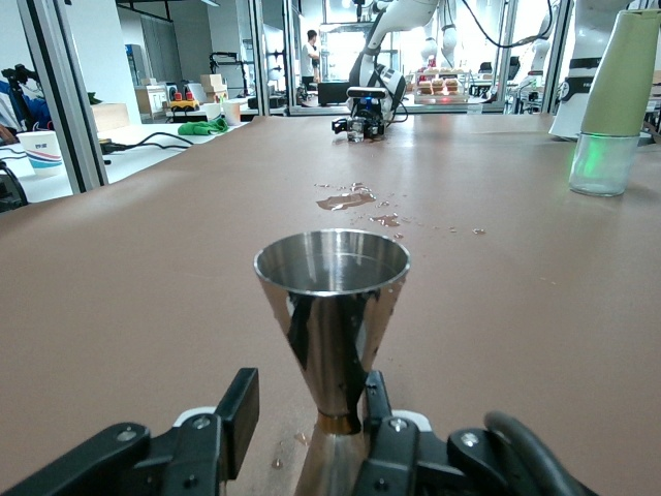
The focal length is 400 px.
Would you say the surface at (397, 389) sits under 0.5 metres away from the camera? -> Yep.
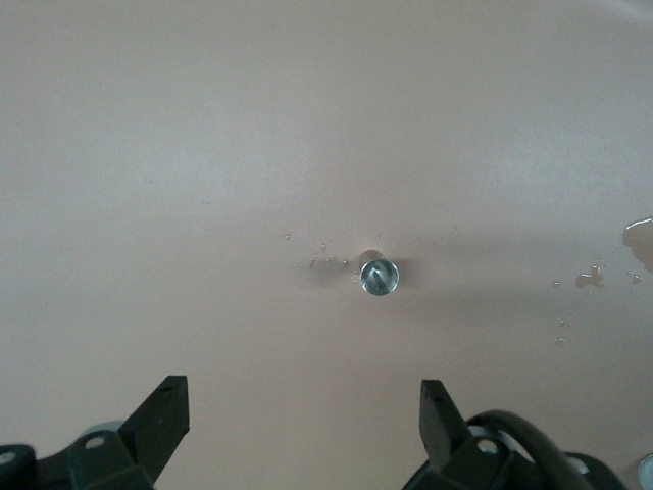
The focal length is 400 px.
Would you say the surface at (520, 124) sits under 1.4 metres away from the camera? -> Yep.
